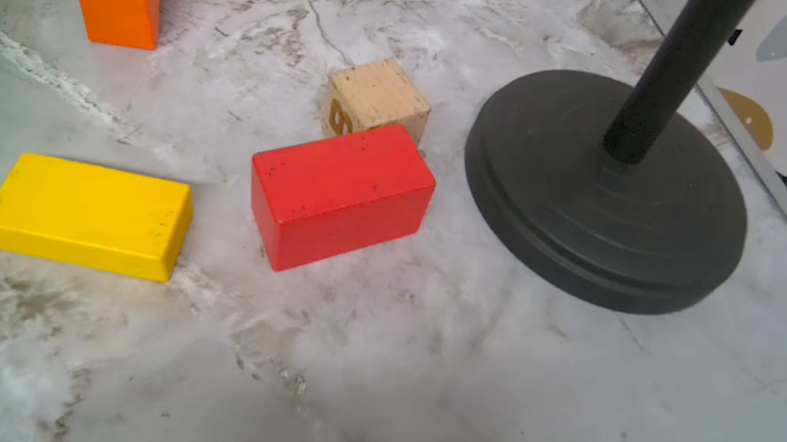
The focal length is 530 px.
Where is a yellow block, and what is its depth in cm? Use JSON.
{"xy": [69, 212], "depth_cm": 17.3}
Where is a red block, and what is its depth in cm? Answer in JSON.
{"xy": [339, 192], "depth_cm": 17.4}
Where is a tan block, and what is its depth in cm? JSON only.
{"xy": [371, 93], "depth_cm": 20.3}
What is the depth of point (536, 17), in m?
0.30
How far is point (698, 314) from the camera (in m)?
0.20
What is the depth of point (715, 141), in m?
0.26
